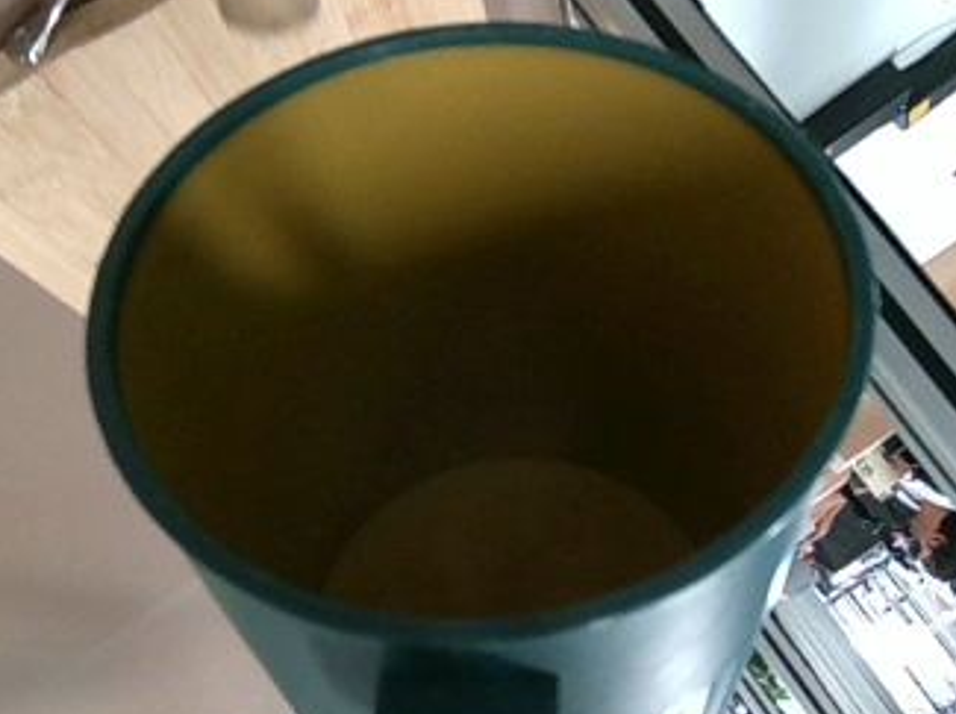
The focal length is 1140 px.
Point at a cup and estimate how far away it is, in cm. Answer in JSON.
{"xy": [475, 327], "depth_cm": 17.2}
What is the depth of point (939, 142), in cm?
122.0
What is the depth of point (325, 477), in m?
0.174
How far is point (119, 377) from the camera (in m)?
0.111
